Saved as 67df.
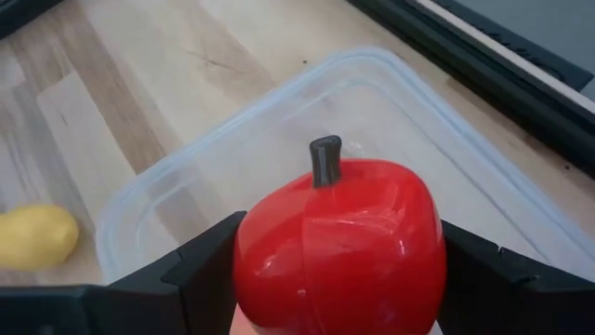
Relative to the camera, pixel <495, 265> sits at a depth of 64 mm.
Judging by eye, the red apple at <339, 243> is 63 mm from the camera.
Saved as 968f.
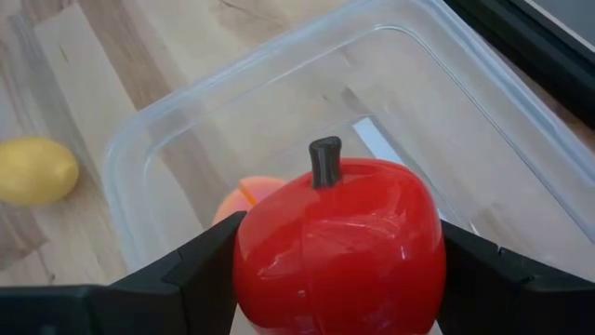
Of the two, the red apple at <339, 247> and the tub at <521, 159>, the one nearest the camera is the red apple.
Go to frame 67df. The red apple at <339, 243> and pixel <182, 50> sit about 266 mm from each other.
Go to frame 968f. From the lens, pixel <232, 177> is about 196 mm away.
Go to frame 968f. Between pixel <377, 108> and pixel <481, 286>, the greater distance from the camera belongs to pixel <377, 108>.
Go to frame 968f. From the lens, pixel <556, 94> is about 185 mm away.
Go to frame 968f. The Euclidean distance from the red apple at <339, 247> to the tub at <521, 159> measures 170 mm.
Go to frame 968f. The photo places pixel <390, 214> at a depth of 66 mm.
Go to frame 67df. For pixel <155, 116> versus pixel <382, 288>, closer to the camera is pixel <382, 288>.
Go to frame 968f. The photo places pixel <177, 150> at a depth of 207 mm.
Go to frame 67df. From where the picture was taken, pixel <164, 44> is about 278 mm away.
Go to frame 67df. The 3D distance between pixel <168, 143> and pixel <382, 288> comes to 216 mm.
